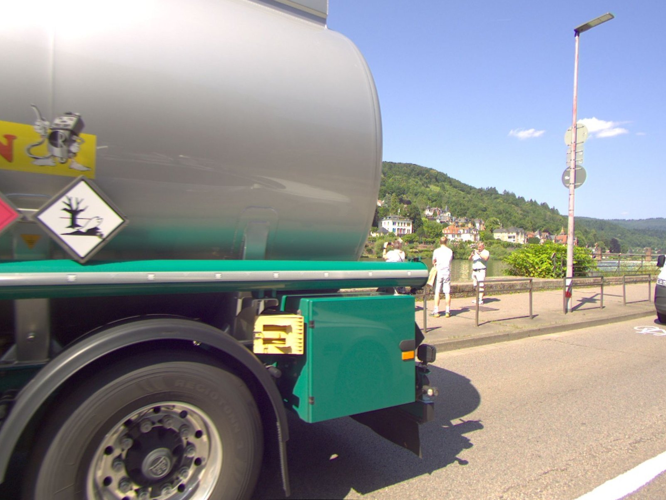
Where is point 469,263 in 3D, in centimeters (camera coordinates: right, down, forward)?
(394, 38, 1203)

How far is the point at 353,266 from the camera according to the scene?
8.10 feet

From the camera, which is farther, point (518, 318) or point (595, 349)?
point (518, 318)

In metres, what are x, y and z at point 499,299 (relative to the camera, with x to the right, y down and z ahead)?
(4.72, 1.37, 11.87)

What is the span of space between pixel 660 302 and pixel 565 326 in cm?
285

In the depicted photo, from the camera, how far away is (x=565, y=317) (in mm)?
9348

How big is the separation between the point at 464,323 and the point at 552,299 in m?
5.64

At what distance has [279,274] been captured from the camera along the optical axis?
2.18m

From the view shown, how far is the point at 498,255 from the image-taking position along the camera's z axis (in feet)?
70.4

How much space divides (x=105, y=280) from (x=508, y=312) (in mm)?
9637

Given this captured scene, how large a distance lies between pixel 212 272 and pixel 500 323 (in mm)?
7660

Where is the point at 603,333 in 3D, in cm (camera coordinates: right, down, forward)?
(531, 158, 830)

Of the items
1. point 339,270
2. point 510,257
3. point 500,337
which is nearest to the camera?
point 339,270

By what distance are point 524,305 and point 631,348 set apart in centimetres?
405

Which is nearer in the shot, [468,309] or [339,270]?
[339,270]

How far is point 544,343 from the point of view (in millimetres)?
7309

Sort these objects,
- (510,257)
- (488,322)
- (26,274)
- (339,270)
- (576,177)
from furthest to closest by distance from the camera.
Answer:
1. (510,257)
2. (576,177)
3. (488,322)
4. (339,270)
5. (26,274)

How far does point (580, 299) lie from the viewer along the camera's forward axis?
12.7 metres

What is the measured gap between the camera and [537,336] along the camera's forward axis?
7.91 meters

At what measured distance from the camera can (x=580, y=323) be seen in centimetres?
936

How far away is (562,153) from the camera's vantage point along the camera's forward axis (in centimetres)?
1099

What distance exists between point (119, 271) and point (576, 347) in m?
7.33

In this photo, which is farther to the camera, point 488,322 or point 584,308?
point 584,308
